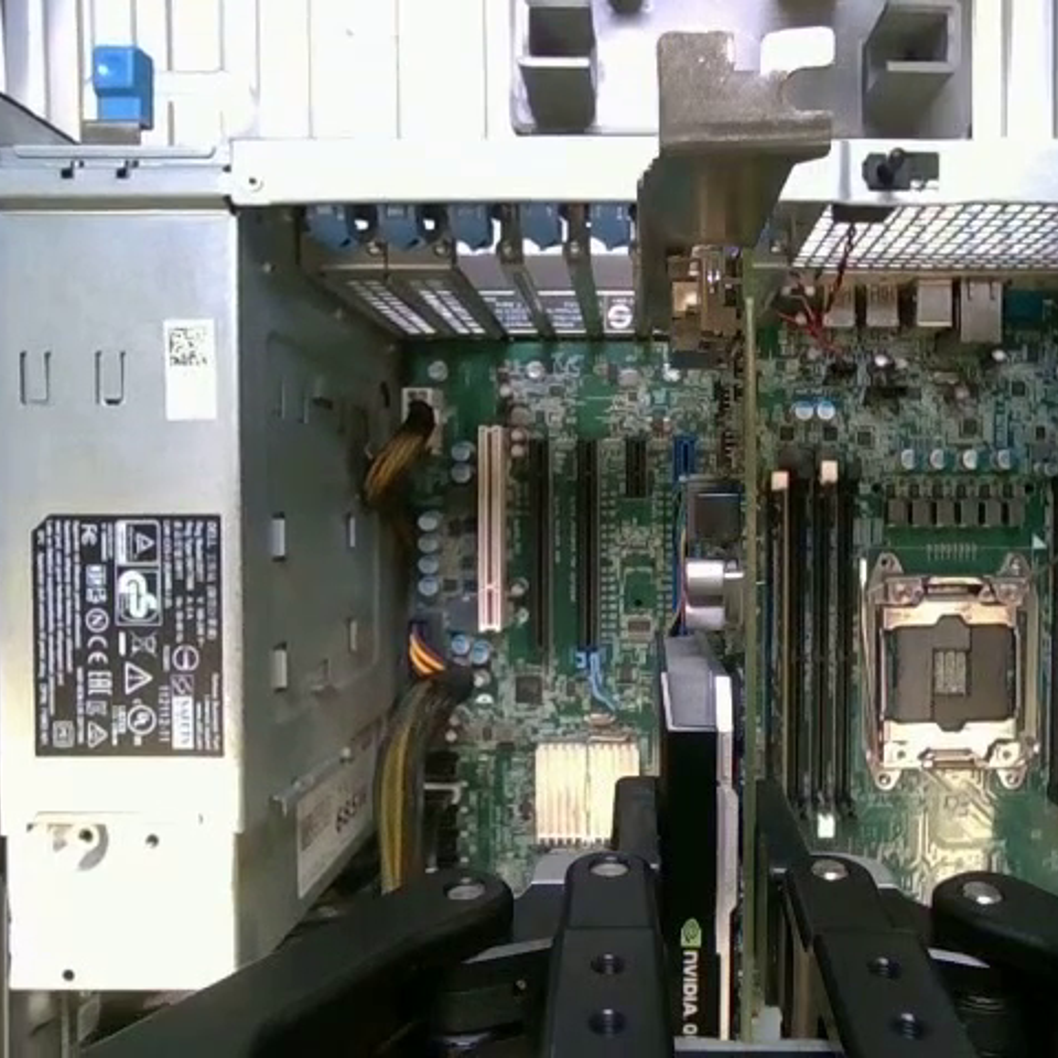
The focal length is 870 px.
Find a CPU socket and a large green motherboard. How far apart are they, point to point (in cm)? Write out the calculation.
CPU socket: pixel (948, 640), depth: about 37.2 cm
Large green motherboard: pixel (953, 435), depth: about 37.2 cm
Gap in the image plane: about 8.8 cm
Depth gap = 37.2 - 37.2 = 0.0 cm
Straight-line distance = sqrt(gap in the image plane^2 + depth gap^2) = sqrt(8.8^2 + 0.0^2) = 8.8 cm
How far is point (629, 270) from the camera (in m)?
0.276
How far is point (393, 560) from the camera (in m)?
0.360
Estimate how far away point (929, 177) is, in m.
0.222
